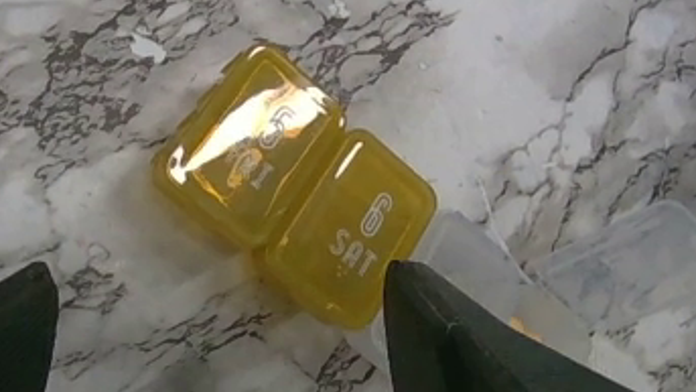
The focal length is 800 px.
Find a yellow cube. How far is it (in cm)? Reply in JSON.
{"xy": [366, 212], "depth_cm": 17.8}
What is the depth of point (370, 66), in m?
0.215
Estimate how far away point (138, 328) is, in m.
0.178
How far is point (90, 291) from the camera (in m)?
0.175
